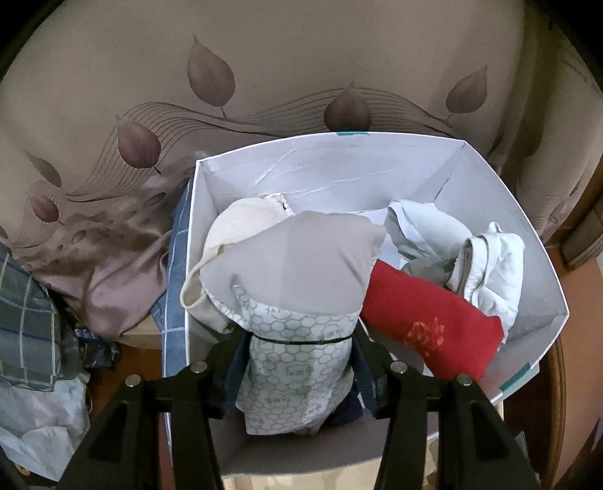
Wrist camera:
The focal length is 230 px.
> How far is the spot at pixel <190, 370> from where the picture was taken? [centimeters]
7.2 cm
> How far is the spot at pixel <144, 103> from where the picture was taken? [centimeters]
18.1 cm
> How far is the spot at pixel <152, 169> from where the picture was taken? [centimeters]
28.4 cm
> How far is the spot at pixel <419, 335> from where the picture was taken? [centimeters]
12.6 cm
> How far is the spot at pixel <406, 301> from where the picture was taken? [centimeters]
14.0 cm
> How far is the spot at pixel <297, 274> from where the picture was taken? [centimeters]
9.3 cm
